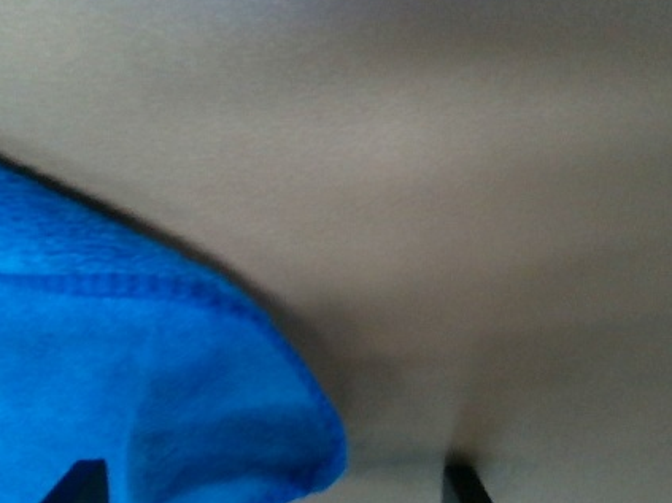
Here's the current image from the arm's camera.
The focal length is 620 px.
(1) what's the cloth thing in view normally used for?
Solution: wiping or drying things
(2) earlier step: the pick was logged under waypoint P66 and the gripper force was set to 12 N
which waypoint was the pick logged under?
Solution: it was logged under waypoint P66.
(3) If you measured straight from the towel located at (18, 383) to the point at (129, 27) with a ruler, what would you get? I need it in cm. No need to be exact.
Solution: 11 cm
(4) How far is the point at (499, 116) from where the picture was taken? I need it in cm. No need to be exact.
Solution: 11 cm
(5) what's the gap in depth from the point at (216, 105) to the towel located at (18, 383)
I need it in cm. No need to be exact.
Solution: 5 cm
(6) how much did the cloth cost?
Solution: can't tell from the photo
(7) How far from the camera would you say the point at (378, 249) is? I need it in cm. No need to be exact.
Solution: 13 cm
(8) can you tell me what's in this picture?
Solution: a blue cloth with a stitched edge lies on a plain beige-grey surface, with dark gripper tips peeking in at the bottom.
